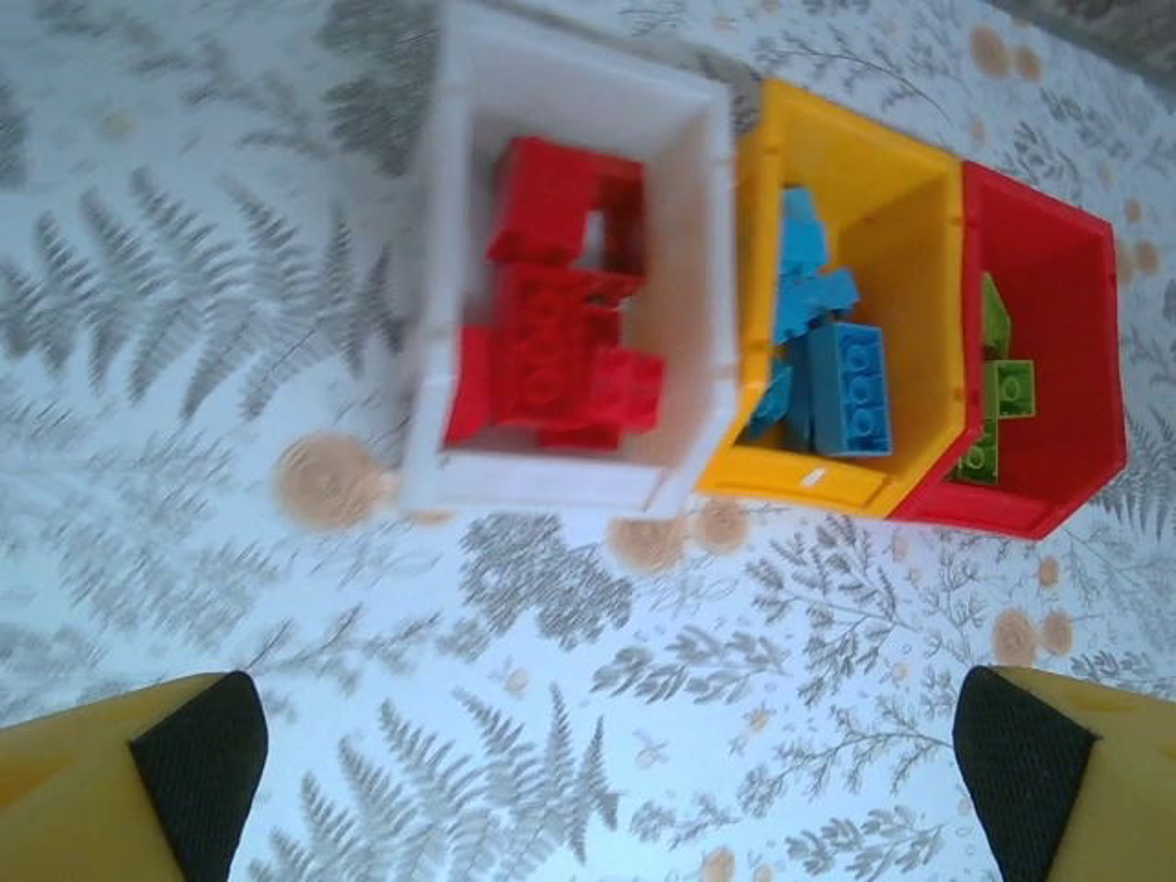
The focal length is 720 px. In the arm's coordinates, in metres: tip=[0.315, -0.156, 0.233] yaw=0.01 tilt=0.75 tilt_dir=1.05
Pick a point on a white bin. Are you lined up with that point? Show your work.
White bin: pixel (511, 74)
Spot straight below the gripper: (375, 615)
Offset right in the image ≈ 0.033 m
Offset up in the image ≈ 0.207 m
Image right, in the arm's axes = (cos(yaw), sin(yaw)) = (cos(0.01), sin(0.01)) = (1.000, 0.010)
Image up, in the arm's axes = (-sin(yaw), cos(yaw)) = (-0.010, 1.000)
Move = offset right × image right + offset up × image up = 0.033 × (1.000, 0.010) + 0.207 × (-0.010, 1.000) = (0.031, 0.207) m
Target = tip + move = (0.315, -0.156) + (0.031, 0.207) = (0.346, 0.051) m
Length of the move = √(0.031² + 0.207²) = 0.209 m
Lined up (within 0.02 m)? 0.209 ≥ 0.02, so no
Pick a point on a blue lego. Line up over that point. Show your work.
Blue lego: pixel (848, 359)
Spot straight below the gripper: (375, 615)
Offset right in the image ≈ 0.208 m
Offset up in the image ≈ 0.116 m
Image right, in the arm's axes = (cos(yaw), sin(yaw)) = (cos(0.01), sin(0.01)) = (1.000, 0.010)
Image up, in the arm's axes = (-sin(yaw), cos(yaw)) = (-0.010, 1.000)
Move = offset right × image right + offset up × image up = 0.208 × (1.000, 0.010) + 0.116 × (-0.010, 1.000) = (0.207, 0.118) m
Target = tip + move = (0.315, -0.156) + (0.207, 0.118) = (0.522, -0.038) m
Length of the move = √(0.207² + 0.118²) = 0.238 m
Already lined up (within 0.02 m)? 0.238 ≥ 0.02, so no
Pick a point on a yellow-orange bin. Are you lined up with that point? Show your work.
Yellow-orange bin: pixel (888, 192)
Spot straight below the gripper: (375, 615)
Offset right in the image ≈ 0.241 m
Offset up in the image ≈ 0.209 m
Image right, in the arm's axes = (cos(yaw), sin(yaw)) = (cos(0.01), sin(0.01)) = (1.000, 0.010)
Image up, in the arm's axes = (-sin(yaw), cos(yaw)) = (-0.010, 1.000)
Move = offset right × image right + offset up × image up = 0.241 × (1.000, 0.010) + 0.209 × (-0.010, 1.000) = (0.239, 0.211) m
Target = tip + move = (0.315, -0.156) + (0.239, 0.211) = (0.554, 0.055) m
Length of the move = √(0.239² + 0.211²) = 0.319 m
Lined up (within 0.02 m)? 0.319 ≥ 0.02, so no
